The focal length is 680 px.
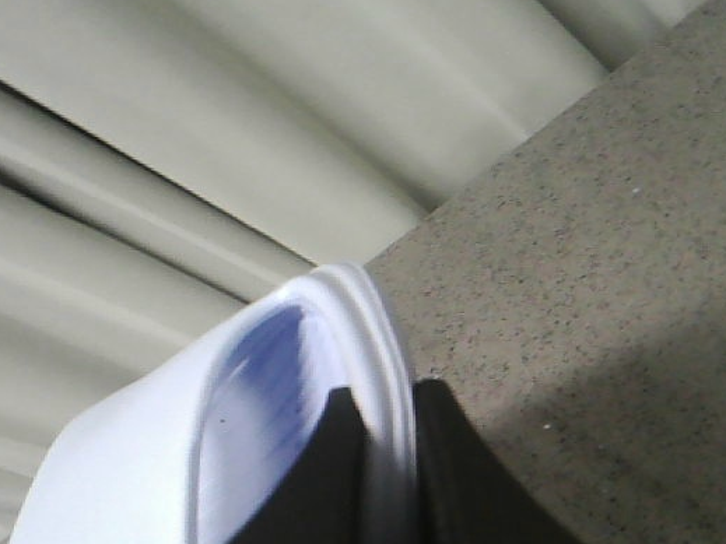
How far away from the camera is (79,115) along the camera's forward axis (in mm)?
446

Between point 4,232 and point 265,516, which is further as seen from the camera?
point 4,232

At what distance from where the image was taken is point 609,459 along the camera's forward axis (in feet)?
1.046

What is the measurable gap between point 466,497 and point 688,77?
389 millimetres

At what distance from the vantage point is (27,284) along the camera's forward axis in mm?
573

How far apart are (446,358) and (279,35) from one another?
0.238 meters

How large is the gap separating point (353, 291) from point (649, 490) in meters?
0.229

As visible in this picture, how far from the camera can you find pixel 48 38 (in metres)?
0.410

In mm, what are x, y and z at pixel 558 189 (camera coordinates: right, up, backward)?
(125, 53, -431)

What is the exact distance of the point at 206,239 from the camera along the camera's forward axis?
53.2 centimetres

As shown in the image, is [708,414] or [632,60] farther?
[632,60]

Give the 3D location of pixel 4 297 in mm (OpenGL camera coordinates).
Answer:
(-302, -21, -598)

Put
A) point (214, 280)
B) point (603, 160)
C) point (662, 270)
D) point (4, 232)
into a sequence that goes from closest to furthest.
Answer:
1. point (662, 270)
2. point (603, 160)
3. point (4, 232)
4. point (214, 280)

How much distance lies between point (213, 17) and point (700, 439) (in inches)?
14.41

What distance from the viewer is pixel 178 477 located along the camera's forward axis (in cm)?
15.4

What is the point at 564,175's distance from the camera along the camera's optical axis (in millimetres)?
433

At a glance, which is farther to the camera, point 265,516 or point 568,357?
point 568,357

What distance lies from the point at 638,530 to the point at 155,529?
224 millimetres

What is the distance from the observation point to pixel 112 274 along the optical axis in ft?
1.838

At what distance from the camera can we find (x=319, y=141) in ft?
1.602

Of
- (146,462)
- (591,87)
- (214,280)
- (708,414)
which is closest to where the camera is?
(146,462)

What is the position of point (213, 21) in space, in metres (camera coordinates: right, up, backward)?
(-0.096, 0.161, -0.441)

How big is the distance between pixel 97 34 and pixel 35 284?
0.796 ft
